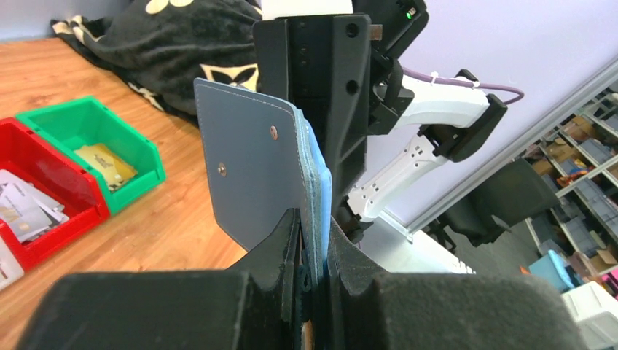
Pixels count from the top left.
For pixel (98, 19) versus pixel (20, 63), closer to the camera is pixel (20, 63).
For pixel (497, 25) versus pixel (189, 259), closer to the camera is pixel (189, 259).
For pixel (408, 243) versus pixel (123, 126), closer to the camera is pixel (123, 126).
The vector from pixel (98, 19) to pixel (123, 126) has a length of 43.7 centimeters.
In this image, the depth of pixel (127, 186) is roughly 49.5 centimeters.
Straight-line distance, pixel (127, 186) to pixel (20, 63): 35.9 centimeters.
